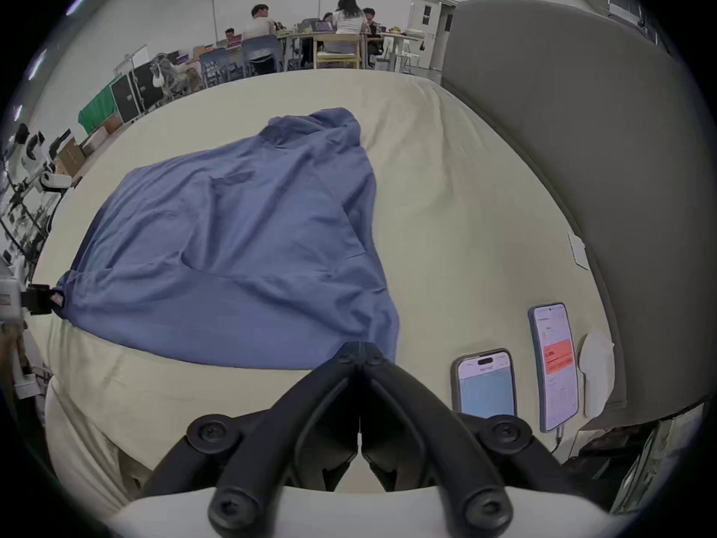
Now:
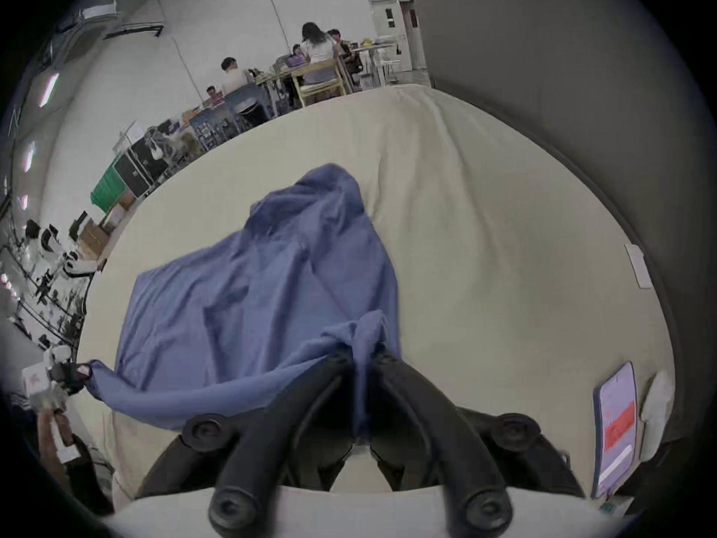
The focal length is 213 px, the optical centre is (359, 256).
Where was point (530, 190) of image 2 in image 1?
[493, 171]
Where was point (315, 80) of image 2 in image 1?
[334, 50]
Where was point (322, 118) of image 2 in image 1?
[336, 80]
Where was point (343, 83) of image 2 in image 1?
[359, 60]
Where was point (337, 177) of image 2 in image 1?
[344, 119]
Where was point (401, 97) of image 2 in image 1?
[411, 84]
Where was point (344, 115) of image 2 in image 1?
[356, 83]
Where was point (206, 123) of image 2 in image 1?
[214, 62]
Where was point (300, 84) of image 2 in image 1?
[318, 49]
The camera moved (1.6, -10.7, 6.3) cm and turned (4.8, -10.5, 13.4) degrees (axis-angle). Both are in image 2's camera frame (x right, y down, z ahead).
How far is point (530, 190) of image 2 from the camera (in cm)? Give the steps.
In image 1: (493, 171)
Lens distortion: too large to triangulate
Depth by eye ≈ 26.7 cm
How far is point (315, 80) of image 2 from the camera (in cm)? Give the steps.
In image 1: (334, 50)
Lens distortion: too large to triangulate
Depth by eye ≈ 189.7 cm
